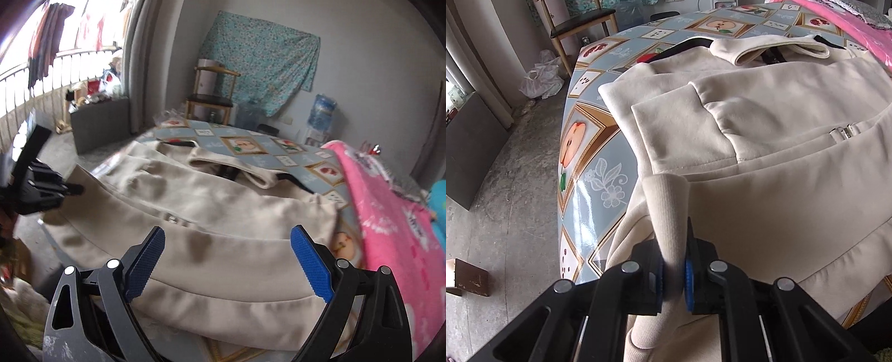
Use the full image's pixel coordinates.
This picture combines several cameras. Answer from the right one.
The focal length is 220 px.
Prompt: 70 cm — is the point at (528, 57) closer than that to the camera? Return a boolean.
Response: False

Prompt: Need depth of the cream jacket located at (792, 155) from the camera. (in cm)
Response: 14.7 cm

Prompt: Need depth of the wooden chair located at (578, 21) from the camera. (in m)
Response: 0.938 m

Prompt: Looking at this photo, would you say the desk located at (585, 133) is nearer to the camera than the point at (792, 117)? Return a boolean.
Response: False

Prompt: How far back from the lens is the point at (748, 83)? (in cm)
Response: 22.0 cm

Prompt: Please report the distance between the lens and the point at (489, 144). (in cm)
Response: 93.5 cm

